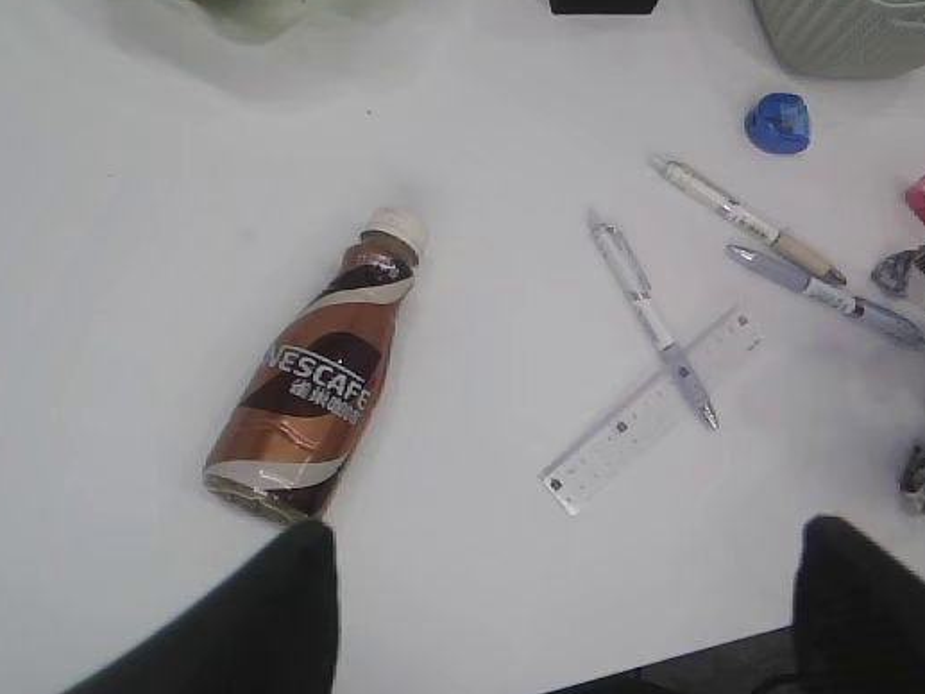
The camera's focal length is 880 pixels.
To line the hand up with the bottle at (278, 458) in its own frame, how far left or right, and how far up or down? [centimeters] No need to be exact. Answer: It's 12 cm to the left and 11 cm down in the gripper's frame.
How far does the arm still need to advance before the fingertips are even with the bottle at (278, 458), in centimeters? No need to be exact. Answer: Approximately 24 cm.
